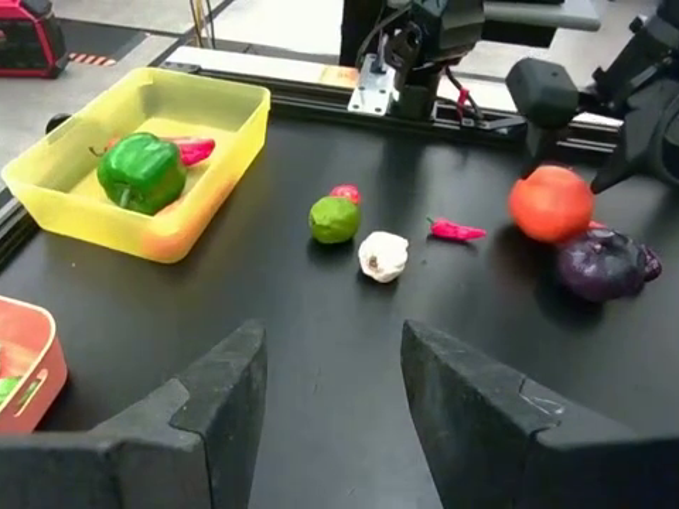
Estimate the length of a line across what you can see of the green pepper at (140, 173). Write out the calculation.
Real size ≈ 8.6 cm
Endpoints: (107, 196), (179, 149)
Size in the image = sqrt((179 - 107)^2 + (196 - 149)^2) = 86 px
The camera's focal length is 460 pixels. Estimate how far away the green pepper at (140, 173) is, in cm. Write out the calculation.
Depth = focal length * real size / size in the image = 460 * 8.6 / 86 = 46.0 cm
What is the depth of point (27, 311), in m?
0.326
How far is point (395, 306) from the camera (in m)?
0.407
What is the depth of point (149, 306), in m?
0.403
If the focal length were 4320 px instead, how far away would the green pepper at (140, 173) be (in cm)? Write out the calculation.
Depth = focal length * real size / size in the image = 4320 * 8.6 / 86 = 432.0 cm
